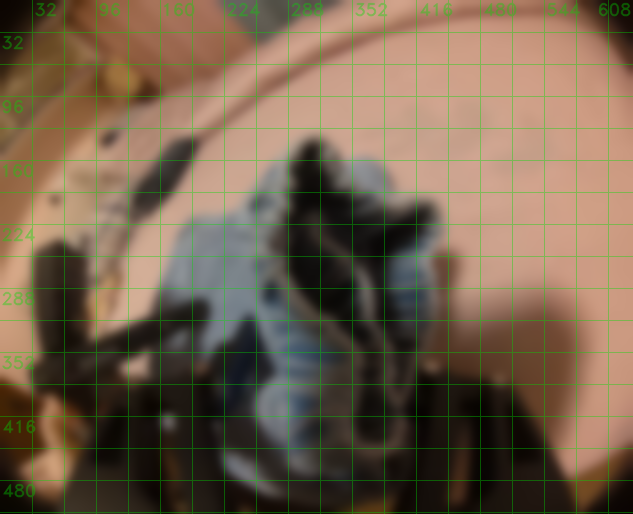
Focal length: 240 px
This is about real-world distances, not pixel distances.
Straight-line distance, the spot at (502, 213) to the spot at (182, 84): 185.0 cm.
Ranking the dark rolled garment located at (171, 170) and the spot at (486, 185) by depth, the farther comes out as the dark rolled garment located at (171, 170).
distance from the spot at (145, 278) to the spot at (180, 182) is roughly 30.5 cm
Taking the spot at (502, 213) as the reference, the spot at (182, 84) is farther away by 103.8 cm.
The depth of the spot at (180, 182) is 54.9 cm.
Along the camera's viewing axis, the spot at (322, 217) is 8.9 cm out.
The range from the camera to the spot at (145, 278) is 36.3 cm.
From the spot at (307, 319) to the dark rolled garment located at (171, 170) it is 67.4 cm.
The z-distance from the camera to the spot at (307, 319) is 7.0 cm.
